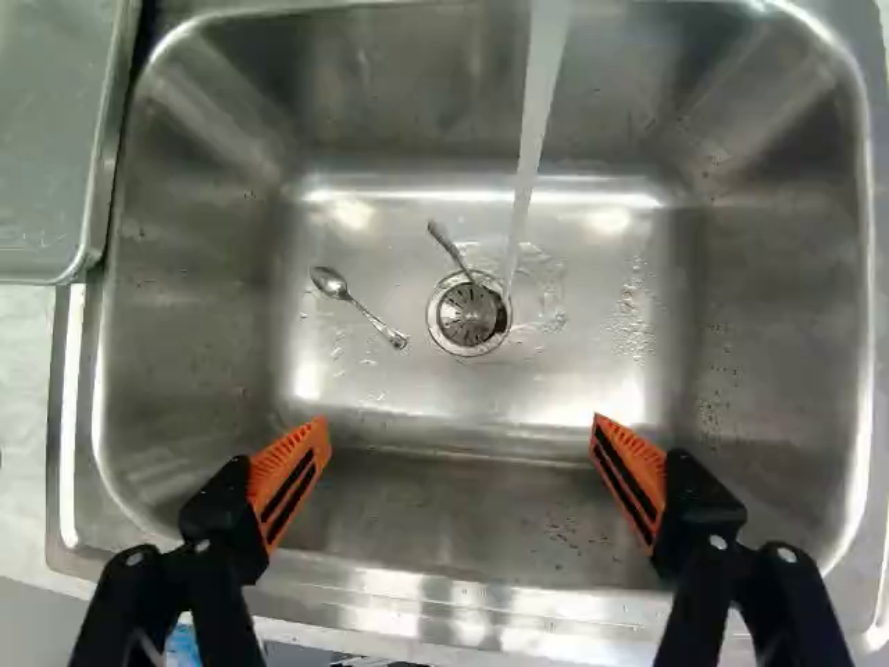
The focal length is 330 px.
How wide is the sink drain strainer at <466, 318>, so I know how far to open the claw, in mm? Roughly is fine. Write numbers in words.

One hundred ten millimetres.

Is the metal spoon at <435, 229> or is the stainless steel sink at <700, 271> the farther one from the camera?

The metal spoon.

